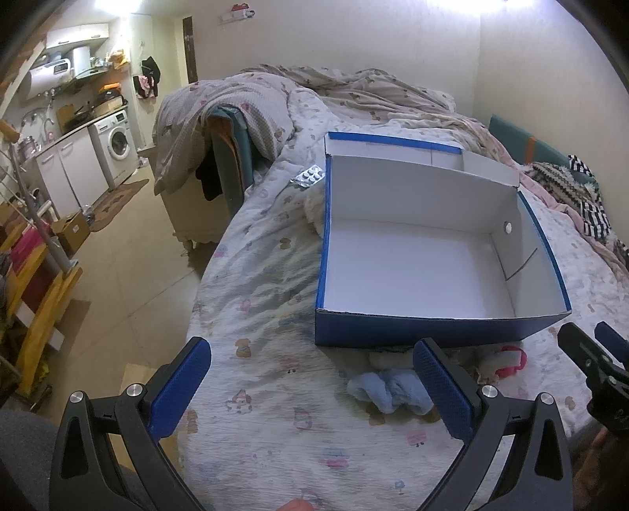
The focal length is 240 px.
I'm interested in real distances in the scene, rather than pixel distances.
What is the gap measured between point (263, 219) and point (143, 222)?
1430mm

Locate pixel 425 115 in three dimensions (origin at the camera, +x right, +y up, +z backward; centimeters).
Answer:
(57.2, 76.8, -94.6)

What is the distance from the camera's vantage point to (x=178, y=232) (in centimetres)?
100.4

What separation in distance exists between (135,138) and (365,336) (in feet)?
10.75

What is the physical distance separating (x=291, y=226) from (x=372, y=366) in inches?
11.12

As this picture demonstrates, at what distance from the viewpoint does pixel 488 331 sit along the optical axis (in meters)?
0.21

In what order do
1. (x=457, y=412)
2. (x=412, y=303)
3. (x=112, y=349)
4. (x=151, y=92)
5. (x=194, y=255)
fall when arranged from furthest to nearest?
1. (x=151, y=92)
2. (x=194, y=255)
3. (x=112, y=349)
4. (x=412, y=303)
5. (x=457, y=412)

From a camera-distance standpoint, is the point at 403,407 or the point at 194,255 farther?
the point at 194,255

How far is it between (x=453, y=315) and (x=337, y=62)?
165.0 centimetres

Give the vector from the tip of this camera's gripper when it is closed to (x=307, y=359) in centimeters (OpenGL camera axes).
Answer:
(-0.5, -7.2, -13.7)

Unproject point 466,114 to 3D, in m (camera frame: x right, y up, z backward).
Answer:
(1.210, 1.207, -1.329)

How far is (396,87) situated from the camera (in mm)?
1081

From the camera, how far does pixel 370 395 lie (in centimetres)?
21.0

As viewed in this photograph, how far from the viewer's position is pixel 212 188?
30.32 inches

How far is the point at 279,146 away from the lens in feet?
1.98

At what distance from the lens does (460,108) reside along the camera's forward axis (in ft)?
4.28

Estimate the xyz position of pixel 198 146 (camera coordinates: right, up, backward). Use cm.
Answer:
(-29.3, 31.4, -52.2)

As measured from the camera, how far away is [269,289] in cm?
34.2

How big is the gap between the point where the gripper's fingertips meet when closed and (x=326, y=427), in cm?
15.5

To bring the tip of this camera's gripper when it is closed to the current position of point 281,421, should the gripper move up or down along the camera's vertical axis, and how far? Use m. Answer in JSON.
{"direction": "down", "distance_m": 0.127}

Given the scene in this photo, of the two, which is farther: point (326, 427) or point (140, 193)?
point (140, 193)

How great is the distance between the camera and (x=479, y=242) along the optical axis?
0.37 meters

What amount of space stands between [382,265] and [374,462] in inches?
10.43

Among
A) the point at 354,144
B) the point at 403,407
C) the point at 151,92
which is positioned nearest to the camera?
the point at 403,407

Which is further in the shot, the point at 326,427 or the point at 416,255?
the point at 416,255

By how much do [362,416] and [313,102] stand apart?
1.13 metres

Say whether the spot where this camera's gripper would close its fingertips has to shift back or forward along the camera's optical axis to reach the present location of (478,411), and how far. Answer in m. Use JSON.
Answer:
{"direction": "back", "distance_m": 0.077}
